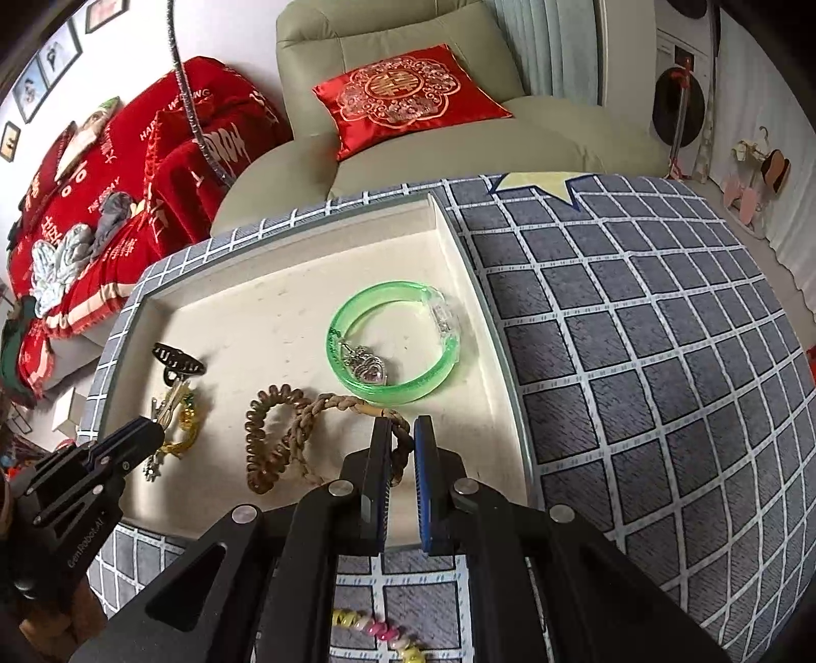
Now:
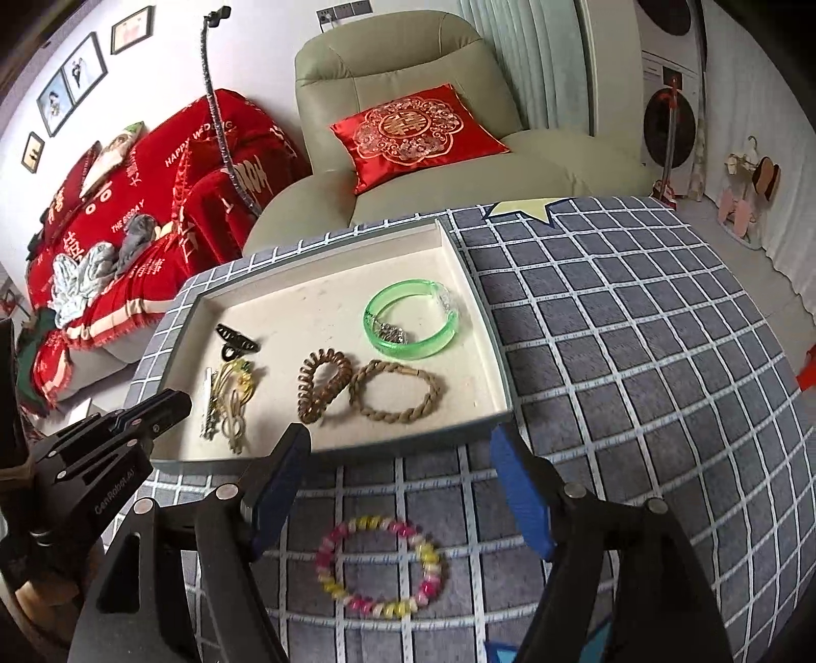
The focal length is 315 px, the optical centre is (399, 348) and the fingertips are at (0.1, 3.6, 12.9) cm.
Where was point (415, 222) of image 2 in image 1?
[402, 197]
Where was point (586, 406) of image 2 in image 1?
[621, 474]
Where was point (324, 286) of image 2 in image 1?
[286, 282]
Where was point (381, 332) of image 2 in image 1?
[351, 360]
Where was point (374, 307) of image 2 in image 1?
[343, 319]
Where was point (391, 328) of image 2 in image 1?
[366, 353]
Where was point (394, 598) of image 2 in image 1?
out of view
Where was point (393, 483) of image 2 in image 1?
[369, 575]
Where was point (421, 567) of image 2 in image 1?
out of view
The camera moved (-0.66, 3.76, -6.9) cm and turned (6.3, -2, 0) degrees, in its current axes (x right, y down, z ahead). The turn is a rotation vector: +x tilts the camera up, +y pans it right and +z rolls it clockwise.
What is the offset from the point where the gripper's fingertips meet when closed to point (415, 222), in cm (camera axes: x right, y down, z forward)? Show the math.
Same point in image 1: (402, 197)
Lens distortion: too large to triangulate
Depth ≈ 28.7 cm
Right of the camera ≈ 1.5 cm
Down from the camera ≈ -12.2 cm
From the fingertips = (right, down, depth) − fingertips = (1.5, -12.2, 28.7) − (0.1, 3.6, 12.9) = (1.4, -15.8, 15.8) cm
Between the fingers? no
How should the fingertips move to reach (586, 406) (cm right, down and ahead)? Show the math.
Same point in image 1: (621, 474)
Lens distortion: too large to triangulate
Depth ≈ 17.4 cm
Right of the camera ≈ 12.0 cm
Down from the camera ≈ 3.8 cm
From the fingertips = (right, down, depth) − fingertips = (12.0, 3.8, 17.4) − (0.1, 3.6, 12.9) = (11.9, 0.2, 4.5) cm
Between the fingers? no
